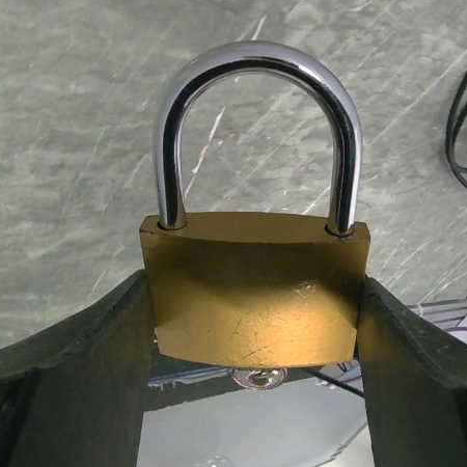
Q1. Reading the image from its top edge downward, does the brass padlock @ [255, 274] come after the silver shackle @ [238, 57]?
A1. yes

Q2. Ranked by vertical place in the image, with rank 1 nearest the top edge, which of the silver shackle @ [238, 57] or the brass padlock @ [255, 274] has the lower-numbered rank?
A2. the silver shackle

